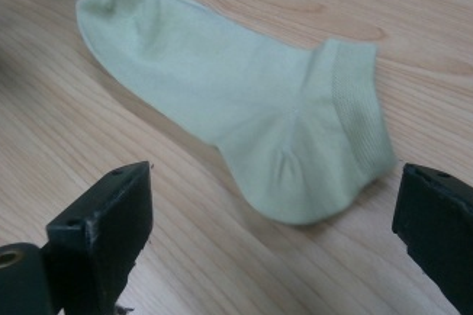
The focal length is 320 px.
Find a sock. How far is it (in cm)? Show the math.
Pixel: (274, 100)
Opposite edges: (116, 78), (390, 149)
Span in pixels = sqrt((390 - 116)**2 + (149 - 78)**2) = 283 px
True span ~ 14.5 cm
Distance from the camera = focal length * true span / span in pixels = 320 * 14.5 / 283 = 16.4 cm
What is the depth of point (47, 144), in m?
0.177
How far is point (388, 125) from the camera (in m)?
0.154
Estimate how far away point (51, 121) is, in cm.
18.4
